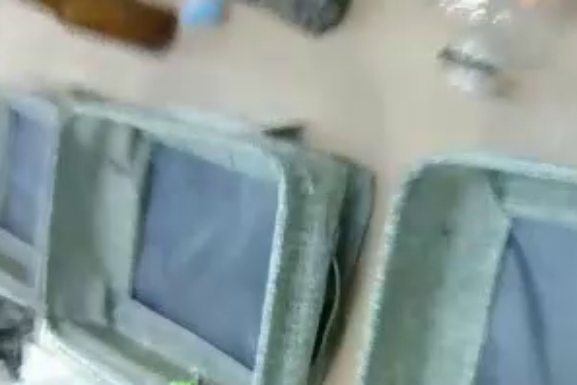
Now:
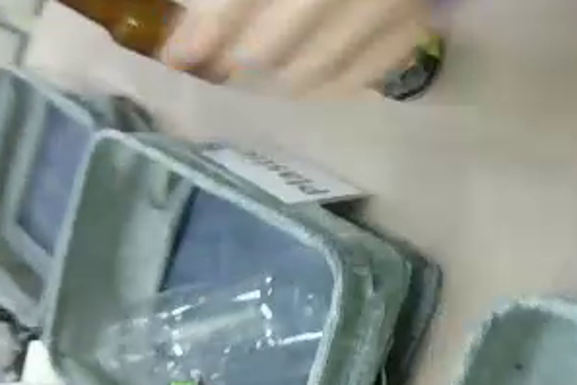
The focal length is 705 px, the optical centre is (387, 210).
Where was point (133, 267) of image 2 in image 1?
[108, 231]
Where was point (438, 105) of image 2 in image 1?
[352, 32]
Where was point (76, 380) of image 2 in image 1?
[74, 337]
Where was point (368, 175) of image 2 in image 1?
[300, 106]
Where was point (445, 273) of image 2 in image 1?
[378, 174]
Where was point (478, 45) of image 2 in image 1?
out of view
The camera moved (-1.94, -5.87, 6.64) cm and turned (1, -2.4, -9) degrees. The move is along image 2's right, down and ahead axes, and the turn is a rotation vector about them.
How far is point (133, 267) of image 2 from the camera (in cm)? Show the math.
In image 1: (108, 231)
Lens distortion: too large to triangulate
Depth by eye ≈ 59.7 cm
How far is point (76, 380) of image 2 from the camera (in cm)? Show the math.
In image 1: (74, 337)
Lens distortion: too large to triangulate
Depth by eye ≈ 54.1 cm
